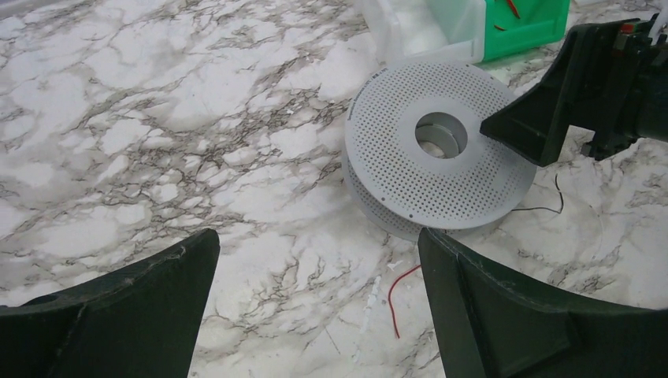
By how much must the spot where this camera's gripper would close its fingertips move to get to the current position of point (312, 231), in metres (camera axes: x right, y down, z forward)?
(-0.020, 0.024, 0.227)

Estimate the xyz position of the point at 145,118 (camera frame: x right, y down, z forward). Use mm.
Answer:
(-236, -92, 417)

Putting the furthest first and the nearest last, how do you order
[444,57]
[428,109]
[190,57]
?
[190,57]
[444,57]
[428,109]

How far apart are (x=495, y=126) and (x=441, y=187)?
7.4 centimetres

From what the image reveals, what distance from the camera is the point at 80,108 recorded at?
420mm

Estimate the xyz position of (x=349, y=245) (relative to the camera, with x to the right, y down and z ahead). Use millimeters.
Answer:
(13, 57, 372)

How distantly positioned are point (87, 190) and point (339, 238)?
290 mm

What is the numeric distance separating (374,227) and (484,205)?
11.7 cm

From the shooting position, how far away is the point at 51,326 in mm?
60

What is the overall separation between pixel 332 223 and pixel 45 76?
41.7cm

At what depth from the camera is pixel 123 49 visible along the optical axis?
45.4 cm

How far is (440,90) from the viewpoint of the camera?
0.366 metres

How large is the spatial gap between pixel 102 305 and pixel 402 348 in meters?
0.318

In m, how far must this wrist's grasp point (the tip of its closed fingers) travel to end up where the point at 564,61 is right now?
0.218

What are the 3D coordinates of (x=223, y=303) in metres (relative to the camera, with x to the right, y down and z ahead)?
(-0.116, 0.113, 0.346)

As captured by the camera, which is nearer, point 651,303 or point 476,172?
point 476,172

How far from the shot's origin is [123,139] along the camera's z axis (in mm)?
407

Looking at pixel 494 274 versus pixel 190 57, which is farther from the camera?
pixel 190 57

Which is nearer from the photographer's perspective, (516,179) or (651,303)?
(516,179)

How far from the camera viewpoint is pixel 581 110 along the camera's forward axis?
25.7cm

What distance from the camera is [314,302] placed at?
1.147 ft

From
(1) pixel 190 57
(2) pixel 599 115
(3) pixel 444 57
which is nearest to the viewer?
(2) pixel 599 115

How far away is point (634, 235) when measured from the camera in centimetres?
38.8

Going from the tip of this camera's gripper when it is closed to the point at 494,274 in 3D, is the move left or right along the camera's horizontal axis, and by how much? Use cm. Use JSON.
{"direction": "right", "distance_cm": 5.0}

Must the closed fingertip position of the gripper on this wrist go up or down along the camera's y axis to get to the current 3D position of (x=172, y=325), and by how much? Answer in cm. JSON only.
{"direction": "down", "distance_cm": 2.2}

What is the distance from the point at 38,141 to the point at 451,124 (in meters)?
0.482

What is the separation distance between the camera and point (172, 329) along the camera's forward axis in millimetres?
104
